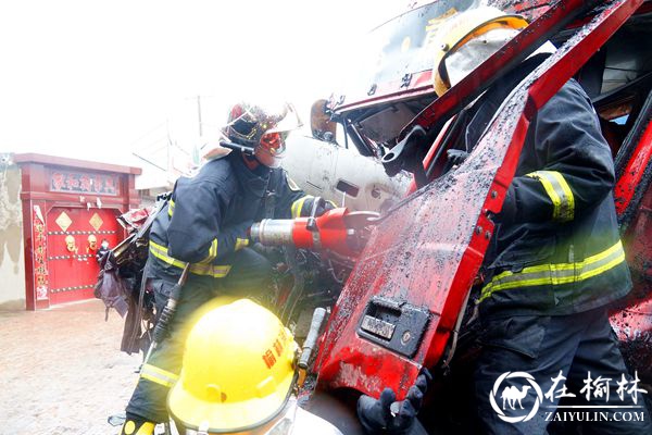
Input: How wide is the hydraulic rescue tool, so I know how far to open the claw? Report lengths in centimeters. Leave out the unit.
Output: 18
Input: Distance, the yellow firefighter helmet located at (465,35) to the turnout trousers located at (180,324)? Report lengths in centimeters. Leave out the unit.
Output: 156
Input: what is distance of the hydraulic rescue tool to the camera
Report lengths in centimeters. Leave out the unit.
Output: 202
